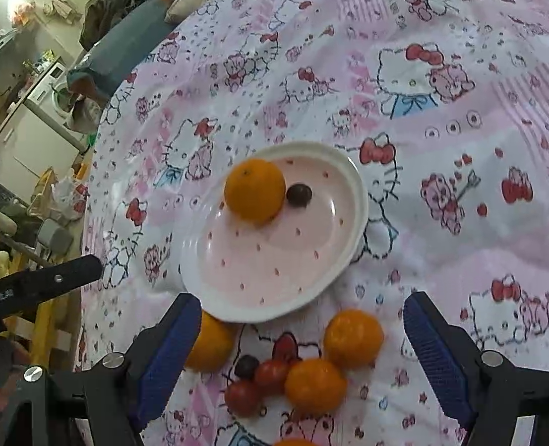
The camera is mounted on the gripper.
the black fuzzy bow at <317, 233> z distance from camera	No black fuzzy bow in this image.
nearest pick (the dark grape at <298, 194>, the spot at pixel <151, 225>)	The dark grape at <298, 194>.
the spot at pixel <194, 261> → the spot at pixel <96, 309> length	8 in.
